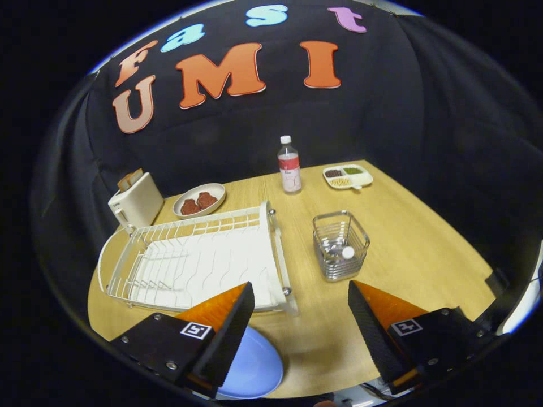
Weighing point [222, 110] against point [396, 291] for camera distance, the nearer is point [396, 291].
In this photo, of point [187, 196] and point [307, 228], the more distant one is point [187, 196].
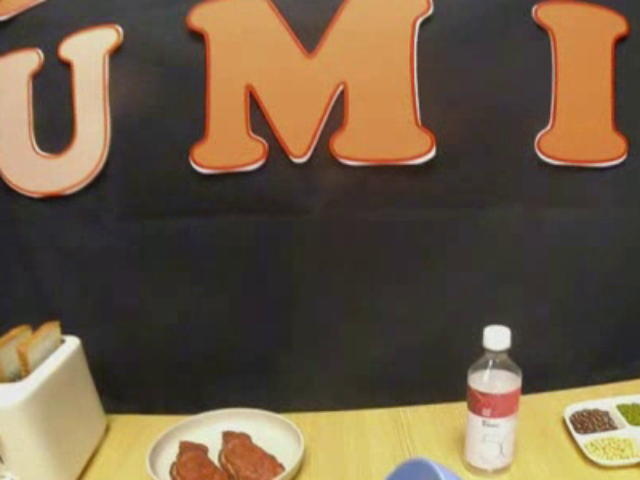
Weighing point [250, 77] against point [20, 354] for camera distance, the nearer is point [20, 354].
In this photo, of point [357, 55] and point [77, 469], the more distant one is point [357, 55].
